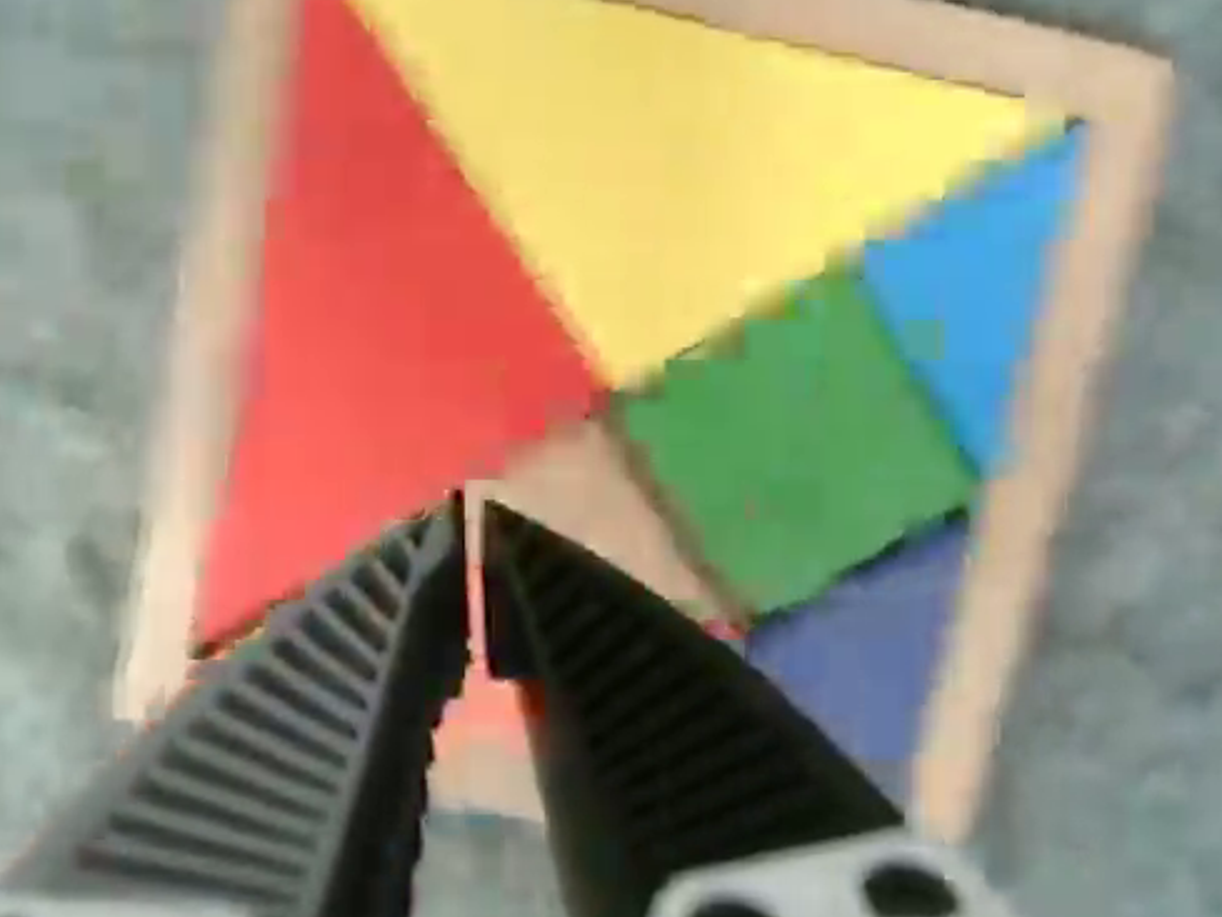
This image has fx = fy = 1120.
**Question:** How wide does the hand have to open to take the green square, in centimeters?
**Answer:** ~3.6 cm

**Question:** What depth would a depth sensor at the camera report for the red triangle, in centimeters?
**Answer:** ~15.6 cm

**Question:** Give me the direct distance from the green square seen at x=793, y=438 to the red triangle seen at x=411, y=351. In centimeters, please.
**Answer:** ~5.4 cm

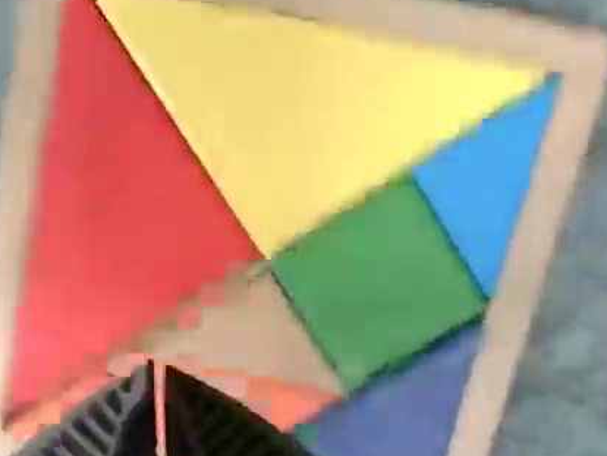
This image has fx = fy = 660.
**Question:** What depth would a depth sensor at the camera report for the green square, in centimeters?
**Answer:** ~14.5 cm

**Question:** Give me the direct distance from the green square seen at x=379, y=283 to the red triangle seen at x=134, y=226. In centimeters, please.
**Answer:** ~5.5 cm

